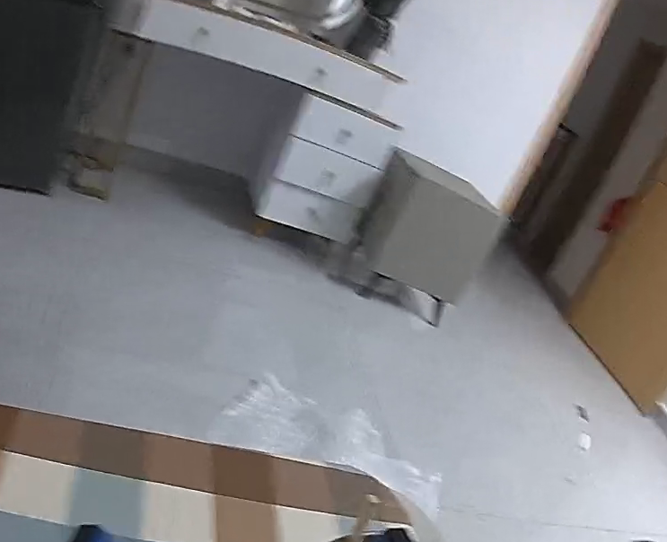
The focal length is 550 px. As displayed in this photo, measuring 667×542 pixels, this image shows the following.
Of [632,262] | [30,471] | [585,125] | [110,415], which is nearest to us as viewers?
[30,471]

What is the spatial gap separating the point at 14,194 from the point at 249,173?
0.989 m

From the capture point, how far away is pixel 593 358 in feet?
9.014

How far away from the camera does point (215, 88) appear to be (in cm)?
208.1

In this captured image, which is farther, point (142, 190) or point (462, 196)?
point (142, 190)

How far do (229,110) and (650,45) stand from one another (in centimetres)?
340.9

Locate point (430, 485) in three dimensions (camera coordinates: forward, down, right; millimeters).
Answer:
(1142, 459, 224)

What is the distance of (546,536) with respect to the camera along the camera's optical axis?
1.209m

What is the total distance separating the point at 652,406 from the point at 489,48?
1794 mm

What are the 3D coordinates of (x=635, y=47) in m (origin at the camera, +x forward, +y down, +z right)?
(3.673, -1.894, 2.403)

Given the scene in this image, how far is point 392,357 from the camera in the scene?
162.4 centimetres

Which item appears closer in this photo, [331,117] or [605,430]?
[331,117]

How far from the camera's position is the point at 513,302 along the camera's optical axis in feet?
9.103

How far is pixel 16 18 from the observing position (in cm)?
128.3

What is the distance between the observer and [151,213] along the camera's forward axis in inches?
69.74

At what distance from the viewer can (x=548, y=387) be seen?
204.0 cm

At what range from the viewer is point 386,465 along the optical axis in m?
1.123

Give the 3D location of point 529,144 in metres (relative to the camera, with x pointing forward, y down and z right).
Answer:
(2.435, -0.617, 0.911)

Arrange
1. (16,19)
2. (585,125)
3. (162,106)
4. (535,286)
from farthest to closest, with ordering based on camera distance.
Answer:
(585,125) > (535,286) > (162,106) > (16,19)

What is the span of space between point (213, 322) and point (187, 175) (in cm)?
99.7

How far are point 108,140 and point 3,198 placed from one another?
1.868 feet

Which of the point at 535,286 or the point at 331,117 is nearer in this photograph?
the point at 331,117

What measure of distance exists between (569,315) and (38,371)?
9.308 ft
